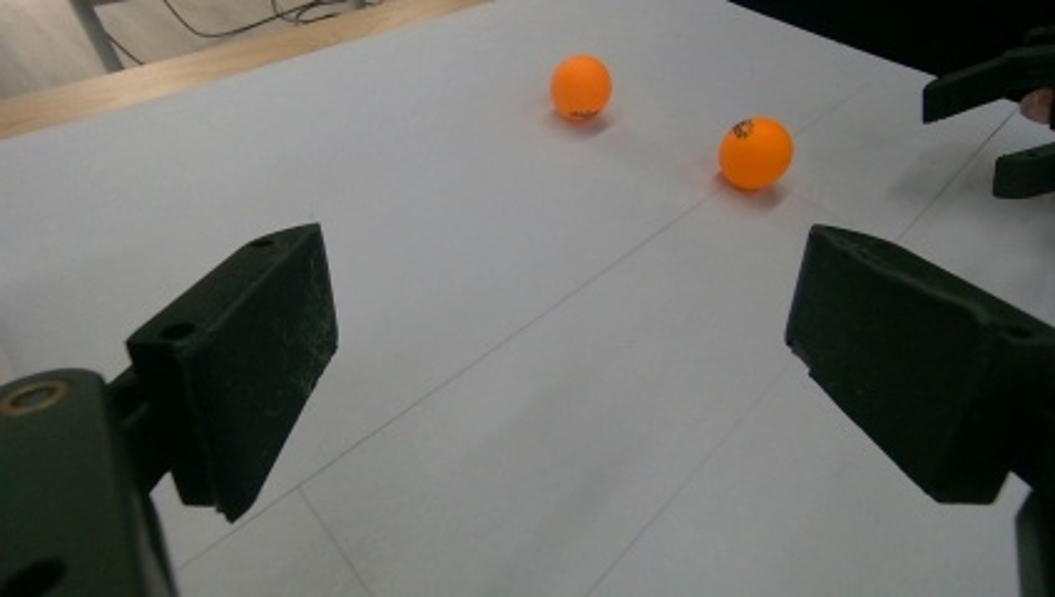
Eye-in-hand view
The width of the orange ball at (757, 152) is 4 cm.
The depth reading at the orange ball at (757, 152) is 30 cm.
